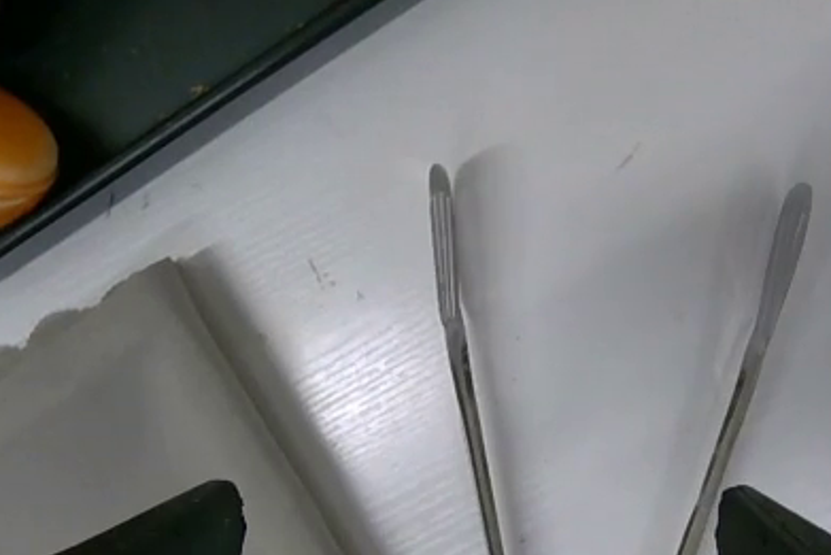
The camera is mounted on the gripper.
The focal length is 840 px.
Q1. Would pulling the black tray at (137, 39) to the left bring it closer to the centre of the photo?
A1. no

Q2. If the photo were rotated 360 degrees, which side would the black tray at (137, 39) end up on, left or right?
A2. left

